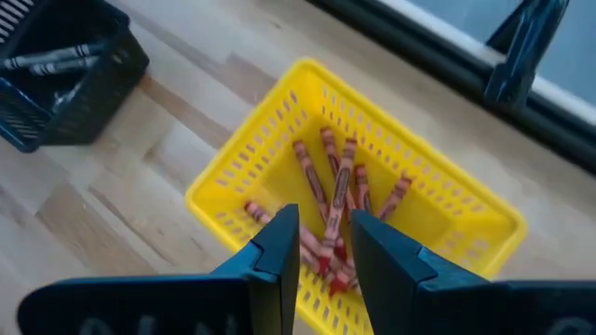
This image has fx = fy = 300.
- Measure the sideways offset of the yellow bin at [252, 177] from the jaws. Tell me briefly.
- 4.7 centimeters to the left, approximately.
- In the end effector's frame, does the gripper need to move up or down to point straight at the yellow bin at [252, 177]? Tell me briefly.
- Move the gripper down.
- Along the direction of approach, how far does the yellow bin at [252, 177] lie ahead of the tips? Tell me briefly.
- Around 10.3 centimeters forward.
